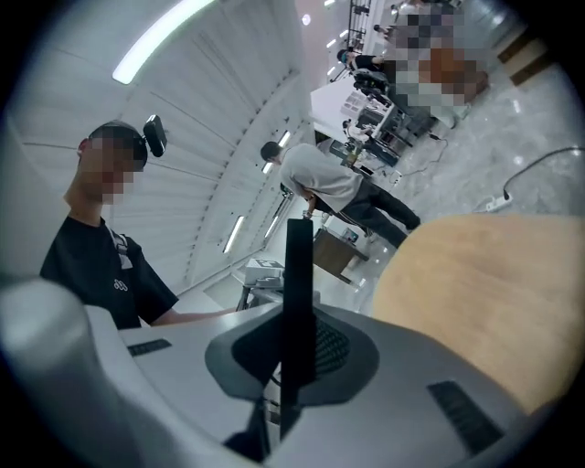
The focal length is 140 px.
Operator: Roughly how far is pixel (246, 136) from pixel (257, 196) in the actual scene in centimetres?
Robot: 203 cm
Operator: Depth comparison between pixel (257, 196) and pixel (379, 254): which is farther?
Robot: pixel (257, 196)
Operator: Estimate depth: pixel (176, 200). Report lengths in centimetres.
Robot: 177 cm
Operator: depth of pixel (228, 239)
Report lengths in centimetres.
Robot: 339 cm
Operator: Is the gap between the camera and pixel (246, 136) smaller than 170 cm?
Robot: no
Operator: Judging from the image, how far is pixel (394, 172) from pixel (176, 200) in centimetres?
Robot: 401 cm
